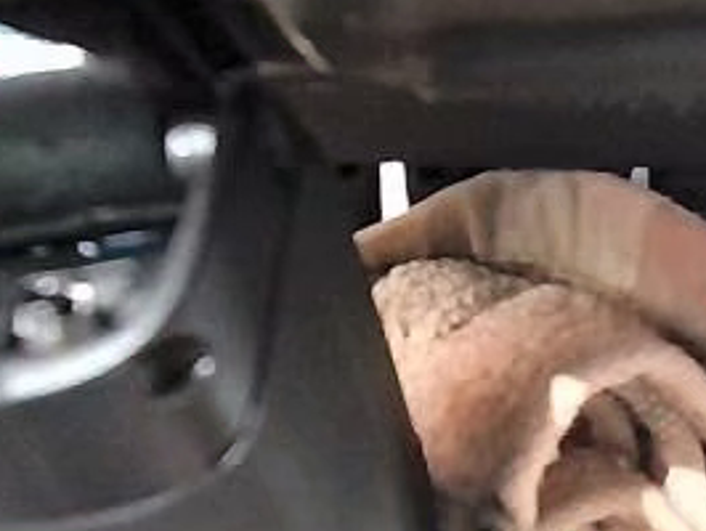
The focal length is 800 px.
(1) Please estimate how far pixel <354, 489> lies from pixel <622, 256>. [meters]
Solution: 0.04 m
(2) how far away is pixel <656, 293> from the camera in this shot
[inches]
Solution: 3 in
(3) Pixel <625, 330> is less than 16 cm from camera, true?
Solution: yes
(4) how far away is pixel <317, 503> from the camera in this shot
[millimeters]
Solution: 64 mm
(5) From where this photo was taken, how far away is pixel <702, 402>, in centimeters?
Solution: 8 cm
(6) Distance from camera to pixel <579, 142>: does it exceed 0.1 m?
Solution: no
